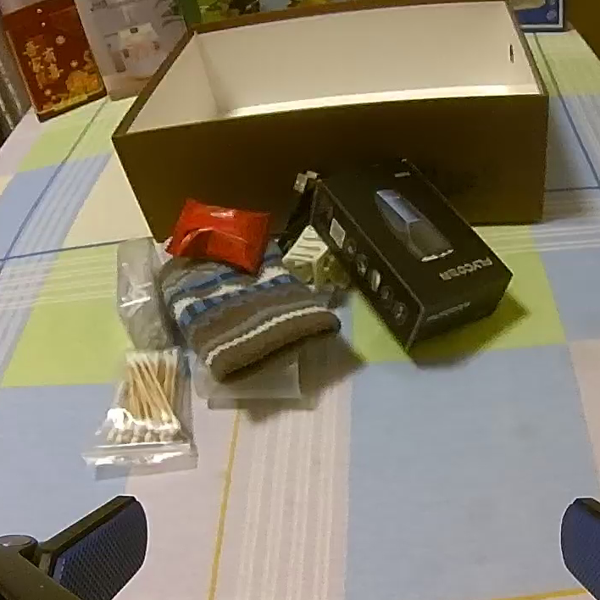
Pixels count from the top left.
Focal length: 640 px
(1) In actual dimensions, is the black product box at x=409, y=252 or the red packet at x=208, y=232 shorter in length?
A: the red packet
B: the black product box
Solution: A
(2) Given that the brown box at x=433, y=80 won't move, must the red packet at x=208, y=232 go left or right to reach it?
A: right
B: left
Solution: A
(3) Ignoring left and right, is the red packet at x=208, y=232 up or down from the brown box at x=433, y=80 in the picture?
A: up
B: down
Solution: B
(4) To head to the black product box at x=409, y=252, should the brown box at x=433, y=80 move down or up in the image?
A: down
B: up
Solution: A
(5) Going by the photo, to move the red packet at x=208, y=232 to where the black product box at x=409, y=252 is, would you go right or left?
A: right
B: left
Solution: A
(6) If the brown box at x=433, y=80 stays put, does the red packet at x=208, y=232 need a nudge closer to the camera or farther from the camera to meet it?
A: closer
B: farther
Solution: B
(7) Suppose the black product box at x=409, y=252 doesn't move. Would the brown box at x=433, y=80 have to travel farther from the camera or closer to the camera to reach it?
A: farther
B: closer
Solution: B
